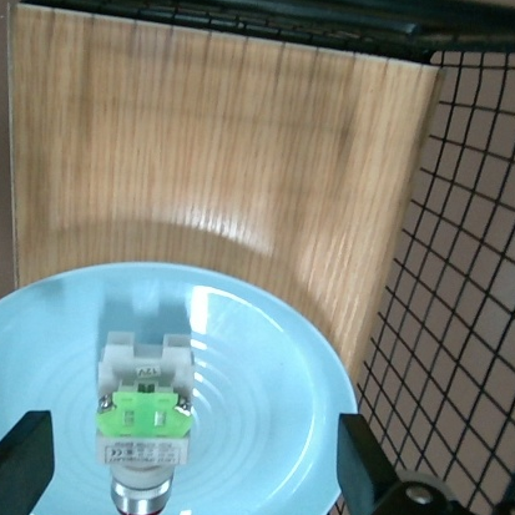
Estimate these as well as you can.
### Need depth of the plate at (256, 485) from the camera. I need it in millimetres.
241

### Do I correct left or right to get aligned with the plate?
right

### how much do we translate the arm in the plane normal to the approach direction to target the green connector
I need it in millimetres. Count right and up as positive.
[-23, +0]

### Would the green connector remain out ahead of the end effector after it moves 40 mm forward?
no

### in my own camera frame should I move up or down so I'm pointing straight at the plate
down

